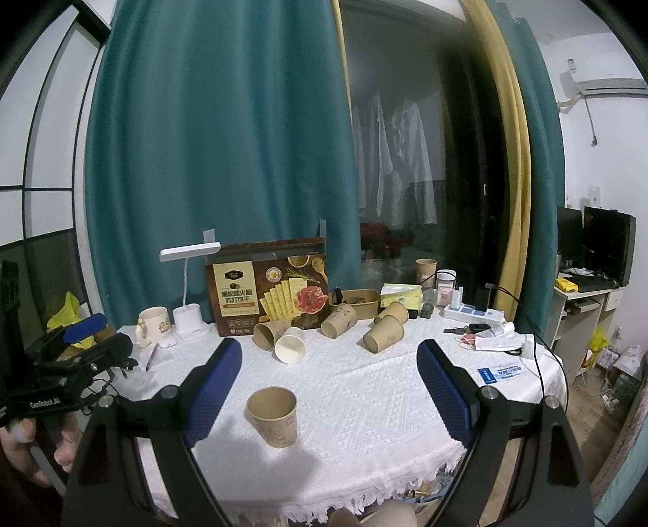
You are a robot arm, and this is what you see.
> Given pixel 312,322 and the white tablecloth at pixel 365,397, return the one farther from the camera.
Pixel 312,322
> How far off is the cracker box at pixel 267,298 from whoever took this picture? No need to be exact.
About 663 mm
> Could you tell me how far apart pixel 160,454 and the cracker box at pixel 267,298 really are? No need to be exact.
About 632 mm
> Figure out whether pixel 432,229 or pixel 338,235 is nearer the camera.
Pixel 338,235
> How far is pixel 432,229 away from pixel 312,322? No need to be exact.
About 1047 mm
